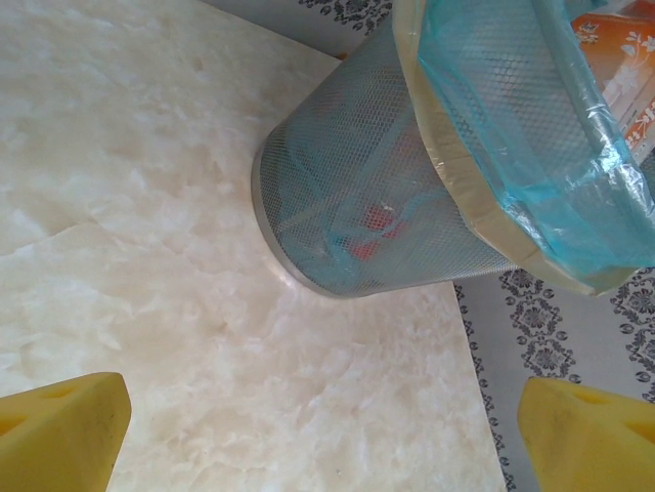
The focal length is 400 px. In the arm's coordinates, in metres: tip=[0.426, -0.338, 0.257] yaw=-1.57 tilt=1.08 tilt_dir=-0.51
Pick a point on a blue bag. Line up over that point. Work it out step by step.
Blue bag: at (532, 133)
Going straight down, the gripper lands at: (72, 412)
Gap right in the picture ≈ 0.106 m
Gap up in the picture ≈ 0.120 m
Picture right, in the arm's axes = (cos(yaw), sin(yaw)) = (cos(-1.57), sin(-1.57)) = (0.001, -1.000)
Picture up, in the arm's axes = (-sin(yaw), cos(yaw)) = (1.000, 0.001)
Move = gap right × picture right + gap up × picture up = 0.106 × (0.001, -1.000) + 0.120 × (1.000, 0.001) = (0.120, -0.106) m
Target = tip + move = (0.426, -0.338) + (0.120, -0.106) = (0.546, -0.444) m
Length of the move = √(0.120² + (-0.106)²) = 0.160 m
Lined up before the move (within 0.02 m)? 0.160 ≥ 0.02, so no
